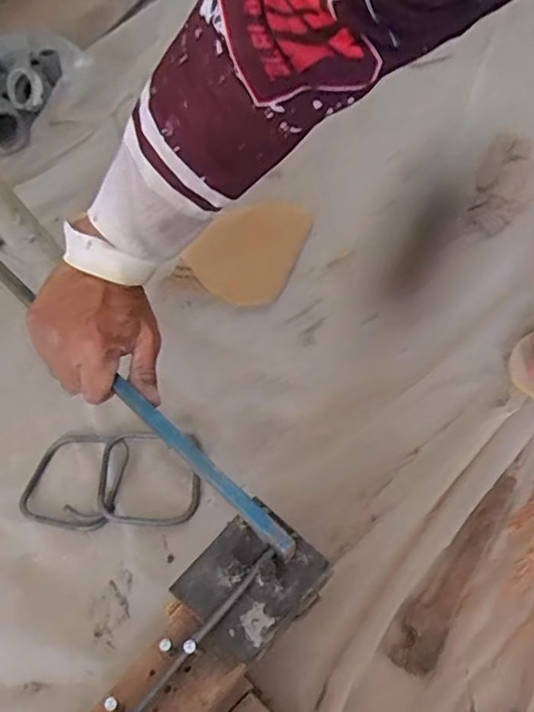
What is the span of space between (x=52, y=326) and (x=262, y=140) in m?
0.197

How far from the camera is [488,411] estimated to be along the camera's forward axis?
0.561 meters

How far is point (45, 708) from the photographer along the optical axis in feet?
1.417

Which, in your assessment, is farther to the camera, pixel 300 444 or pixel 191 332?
pixel 191 332

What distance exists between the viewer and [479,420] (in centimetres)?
55.6

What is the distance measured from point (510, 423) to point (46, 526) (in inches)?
18.38

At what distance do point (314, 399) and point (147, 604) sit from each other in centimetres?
26.0

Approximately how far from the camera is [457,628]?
43.7 centimetres

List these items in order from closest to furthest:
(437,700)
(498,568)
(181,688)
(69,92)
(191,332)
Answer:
(181,688) < (437,700) < (498,568) < (191,332) < (69,92)

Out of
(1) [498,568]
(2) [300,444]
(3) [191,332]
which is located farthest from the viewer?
(3) [191,332]

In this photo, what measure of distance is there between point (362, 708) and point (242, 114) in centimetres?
44.0

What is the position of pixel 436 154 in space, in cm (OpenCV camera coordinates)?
(23.0, -26.3, 80.2)

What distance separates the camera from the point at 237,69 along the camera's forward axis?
0.361 metres

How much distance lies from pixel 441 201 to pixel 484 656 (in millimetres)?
556

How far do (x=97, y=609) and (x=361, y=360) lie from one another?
36.4 cm

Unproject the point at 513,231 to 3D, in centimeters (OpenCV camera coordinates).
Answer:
(30.8, -15.0, 72.0)

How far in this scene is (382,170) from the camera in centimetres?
79.2

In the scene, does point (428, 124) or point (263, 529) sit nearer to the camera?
point (263, 529)

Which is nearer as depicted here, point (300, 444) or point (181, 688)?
point (181, 688)

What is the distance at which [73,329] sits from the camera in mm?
425

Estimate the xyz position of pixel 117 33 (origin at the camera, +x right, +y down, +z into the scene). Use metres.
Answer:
(-0.239, -0.510, 1.032)

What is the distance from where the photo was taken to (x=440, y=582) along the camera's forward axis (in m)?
0.456

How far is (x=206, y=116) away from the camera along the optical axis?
0.382 metres
